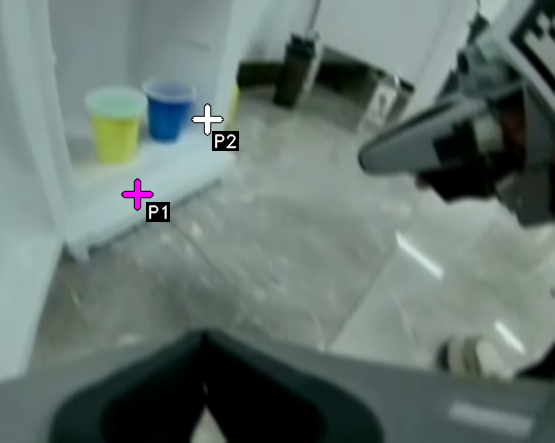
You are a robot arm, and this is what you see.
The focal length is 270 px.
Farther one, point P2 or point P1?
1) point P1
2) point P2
2)
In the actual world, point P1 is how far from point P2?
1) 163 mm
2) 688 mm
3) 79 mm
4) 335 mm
1)
